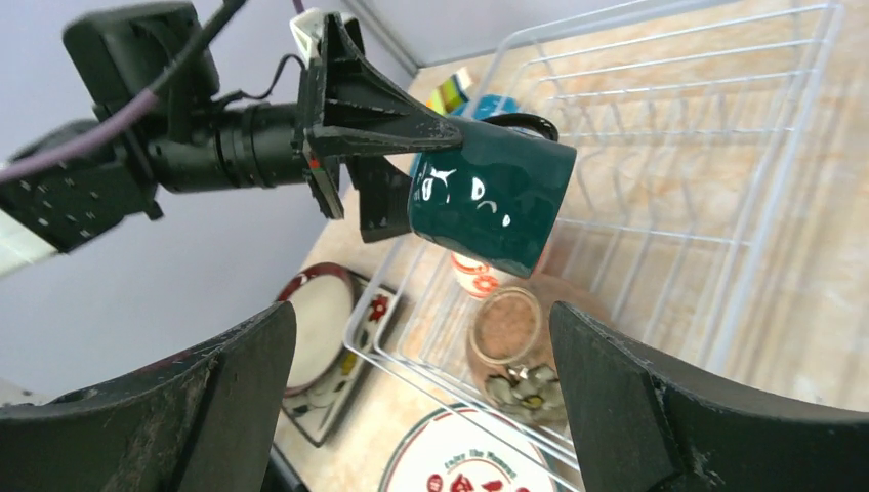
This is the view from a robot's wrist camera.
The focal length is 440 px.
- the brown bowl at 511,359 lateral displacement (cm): 6.2 right
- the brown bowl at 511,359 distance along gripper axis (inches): 2.8
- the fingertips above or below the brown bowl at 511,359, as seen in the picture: above
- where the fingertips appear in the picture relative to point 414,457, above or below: above
